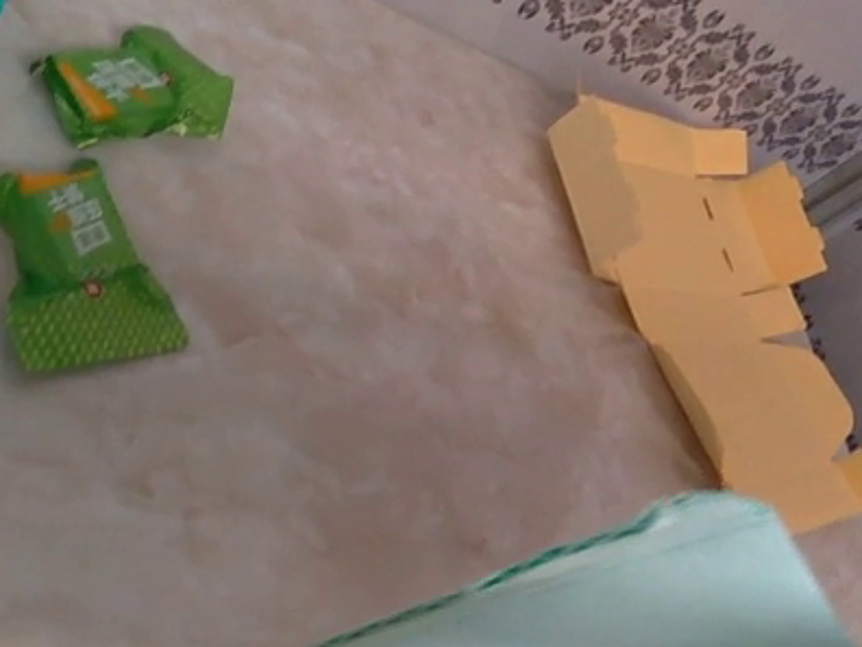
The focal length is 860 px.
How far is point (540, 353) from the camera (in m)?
0.47
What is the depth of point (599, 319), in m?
0.52
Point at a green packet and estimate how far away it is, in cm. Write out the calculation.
Position in the image: (90, 306)
Edges: (40, 176), (109, 361)
Apparent size = √((109 - 40)² + (361 - 176)²) = 197 px
Physical size ≈ 7.1 cm
Distance = focal length · physical size / apparent size = 860 · 7.1 / 197 = 31.0 cm
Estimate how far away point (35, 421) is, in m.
0.29
